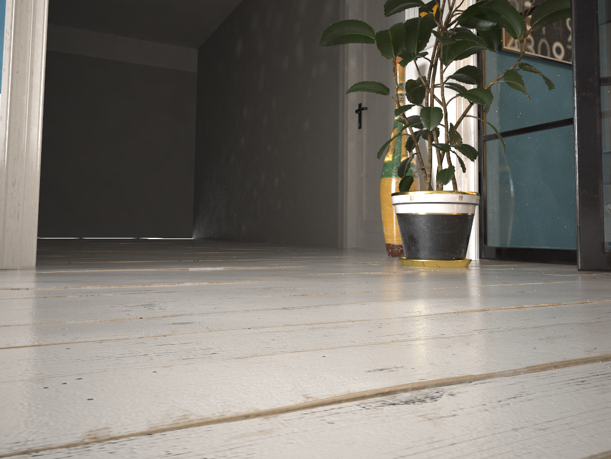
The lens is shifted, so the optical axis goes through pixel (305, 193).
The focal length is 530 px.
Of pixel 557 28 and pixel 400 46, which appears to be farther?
pixel 557 28

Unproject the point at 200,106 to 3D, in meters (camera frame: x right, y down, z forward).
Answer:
(-1.60, -1.33, 8.09)

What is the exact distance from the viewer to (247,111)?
20.5 ft

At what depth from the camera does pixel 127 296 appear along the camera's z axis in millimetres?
1058

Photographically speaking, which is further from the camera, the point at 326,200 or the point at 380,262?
the point at 326,200

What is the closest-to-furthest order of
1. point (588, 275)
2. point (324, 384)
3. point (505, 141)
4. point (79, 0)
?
point (324, 384), point (588, 275), point (505, 141), point (79, 0)

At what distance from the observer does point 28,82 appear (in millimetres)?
1868

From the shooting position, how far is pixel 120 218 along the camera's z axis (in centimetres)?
774

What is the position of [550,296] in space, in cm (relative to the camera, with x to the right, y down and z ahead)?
(52, 22, 111)

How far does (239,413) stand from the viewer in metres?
0.39

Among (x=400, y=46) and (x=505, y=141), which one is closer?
(x=400, y=46)

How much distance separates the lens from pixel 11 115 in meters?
1.83

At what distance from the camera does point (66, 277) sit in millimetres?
1425

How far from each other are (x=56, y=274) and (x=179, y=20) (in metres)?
6.38

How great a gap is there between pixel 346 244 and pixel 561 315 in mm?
3382

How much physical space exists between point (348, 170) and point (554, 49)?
2061 millimetres

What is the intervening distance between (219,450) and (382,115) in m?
3.84

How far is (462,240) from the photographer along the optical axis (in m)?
2.07

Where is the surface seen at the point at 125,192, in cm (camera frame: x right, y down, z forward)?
(-265, -1, 779)

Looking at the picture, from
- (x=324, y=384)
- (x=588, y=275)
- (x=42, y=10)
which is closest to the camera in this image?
(x=324, y=384)

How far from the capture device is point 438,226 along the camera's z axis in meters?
2.04

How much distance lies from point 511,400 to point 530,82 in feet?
7.97

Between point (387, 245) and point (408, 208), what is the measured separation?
75 cm
